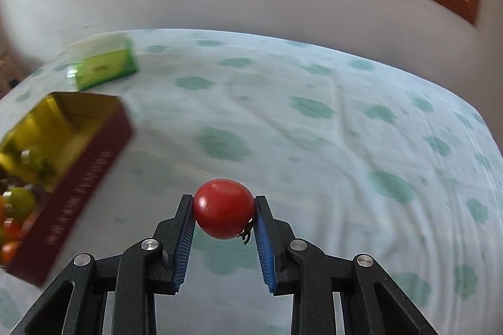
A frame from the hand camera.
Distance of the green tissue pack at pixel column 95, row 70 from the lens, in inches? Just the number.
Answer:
14.0
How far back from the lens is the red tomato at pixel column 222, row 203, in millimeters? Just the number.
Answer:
102
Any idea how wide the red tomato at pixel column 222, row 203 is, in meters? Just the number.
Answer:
0.029
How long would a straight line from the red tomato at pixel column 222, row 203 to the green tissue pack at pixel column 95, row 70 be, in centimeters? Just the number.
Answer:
38.1
